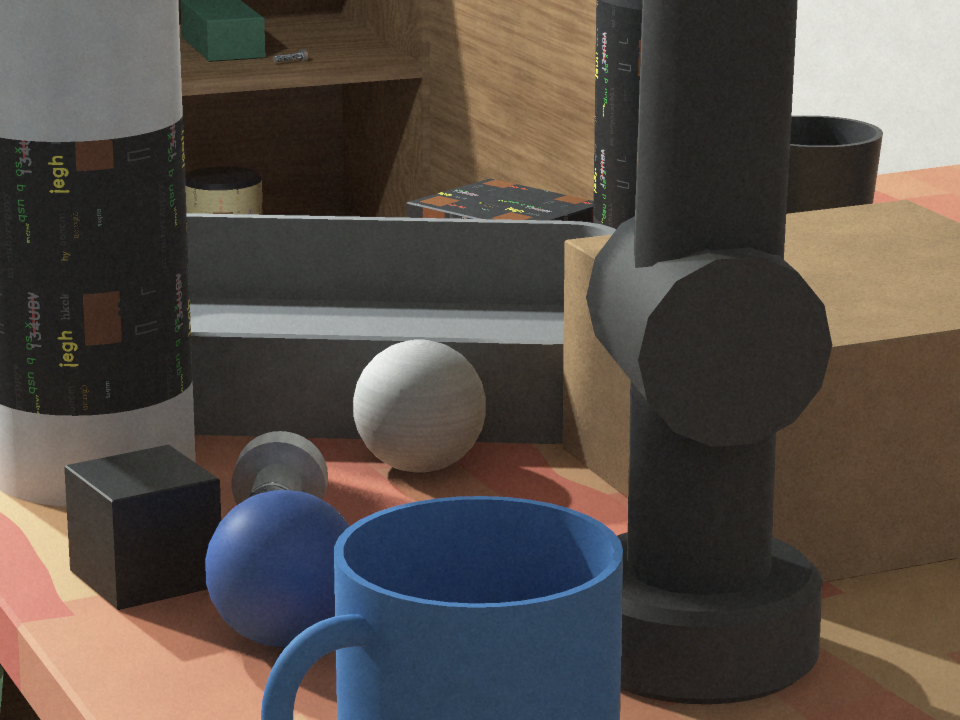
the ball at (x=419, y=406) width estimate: 5.5 cm
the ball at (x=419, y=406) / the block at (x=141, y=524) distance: 15.6 cm
